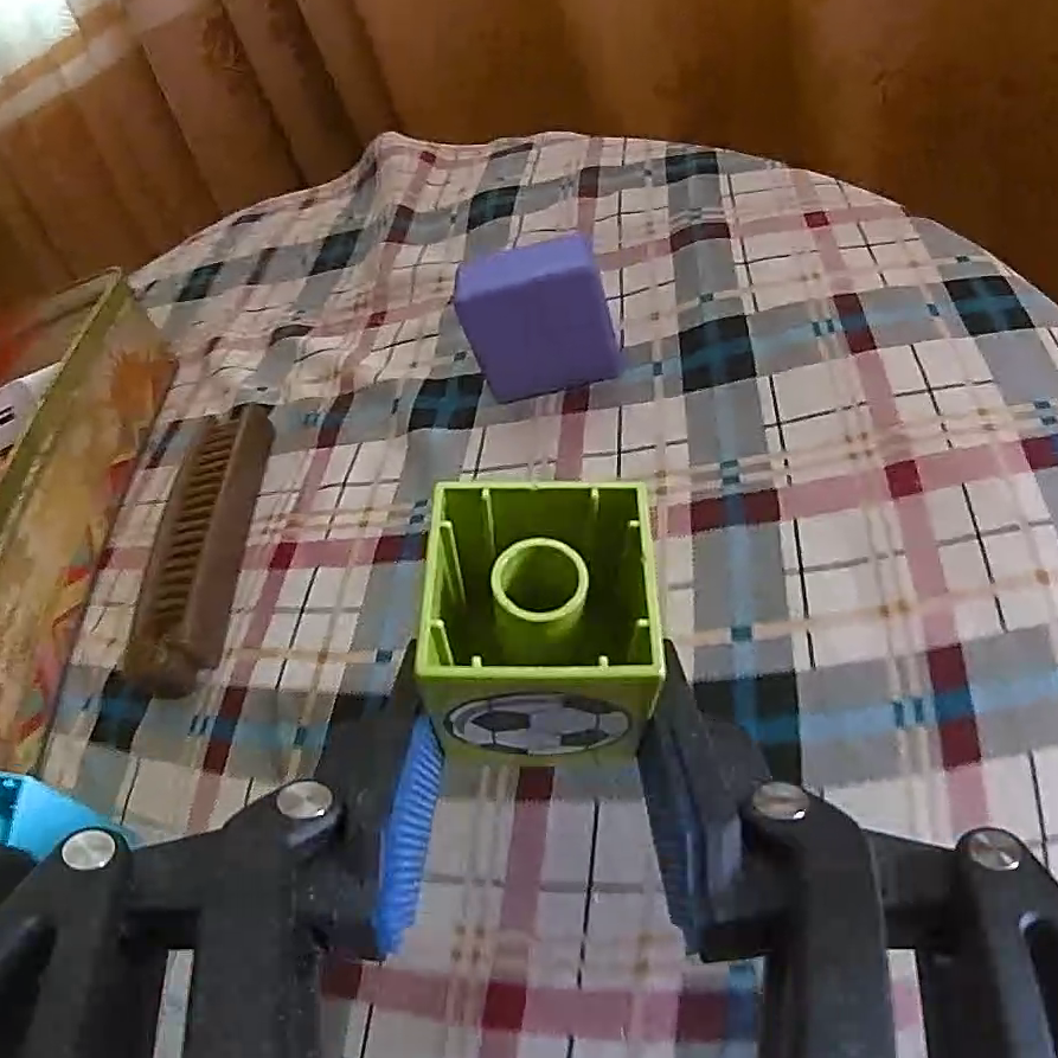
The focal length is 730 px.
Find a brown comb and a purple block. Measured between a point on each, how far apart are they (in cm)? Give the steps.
Brown comb: at (202, 559), depth: about 18.4 cm
Purple block: at (539, 316), depth: about 19.0 cm
Offset in the image plane: about 11.3 cm
Depth offset = 19.0 - 18.4 = 0.6 cm
Distance = sqrt(offset in the image plane^2 + depth offset^2) = sqrt(11.3^2 + 0.6^2) = 11.3 cm
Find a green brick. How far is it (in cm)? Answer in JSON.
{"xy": [542, 619], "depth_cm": 9.2}
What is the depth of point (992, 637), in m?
0.118
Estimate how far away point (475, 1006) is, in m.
0.106
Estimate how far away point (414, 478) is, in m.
0.202
